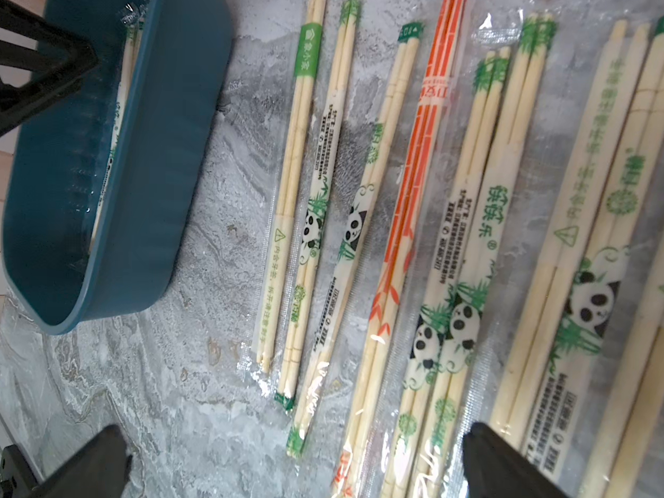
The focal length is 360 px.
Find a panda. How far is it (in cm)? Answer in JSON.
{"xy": [464, 323], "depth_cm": 14.1}
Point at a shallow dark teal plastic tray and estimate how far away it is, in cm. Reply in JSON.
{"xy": [44, 199], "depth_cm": 30.2}
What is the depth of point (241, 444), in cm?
21.0
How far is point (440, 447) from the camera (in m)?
0.144
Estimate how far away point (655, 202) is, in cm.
11.6
